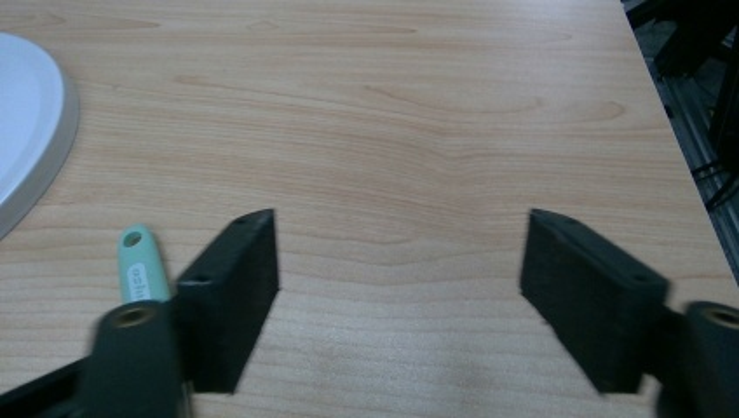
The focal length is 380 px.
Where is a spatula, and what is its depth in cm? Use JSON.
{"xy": [140, 269], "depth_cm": 15.2}
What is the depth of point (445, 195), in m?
0.174
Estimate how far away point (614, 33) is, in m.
0.236
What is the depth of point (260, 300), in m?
0.086
